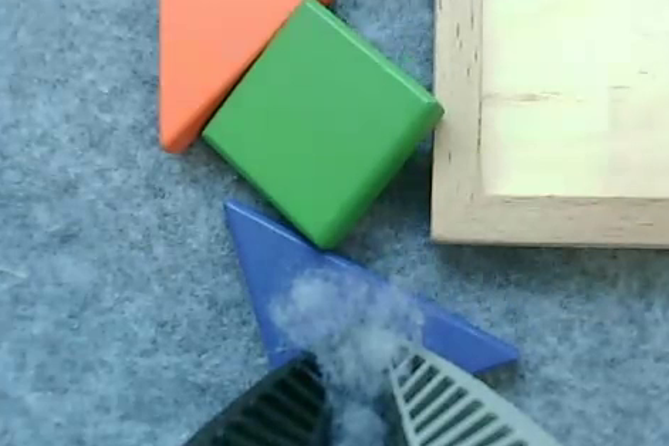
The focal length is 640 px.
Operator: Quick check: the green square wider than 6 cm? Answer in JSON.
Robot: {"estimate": false}
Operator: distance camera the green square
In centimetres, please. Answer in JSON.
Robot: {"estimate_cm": 11.9}
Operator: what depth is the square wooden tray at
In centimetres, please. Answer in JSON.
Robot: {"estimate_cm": 13.0}
